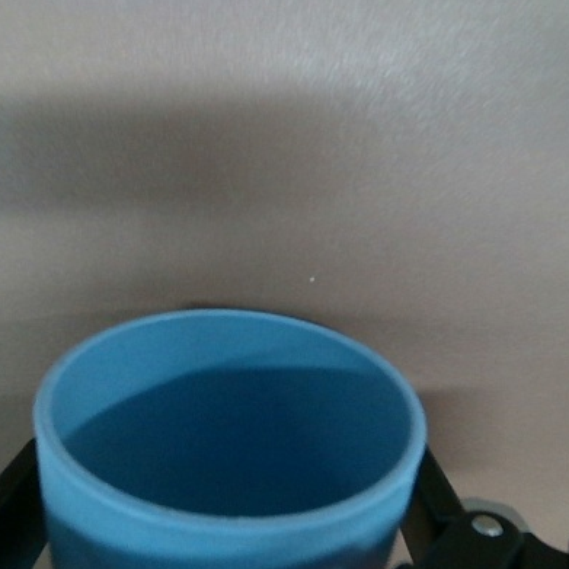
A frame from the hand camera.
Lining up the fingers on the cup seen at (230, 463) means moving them 0.1 cm right and 0.2 cm down.
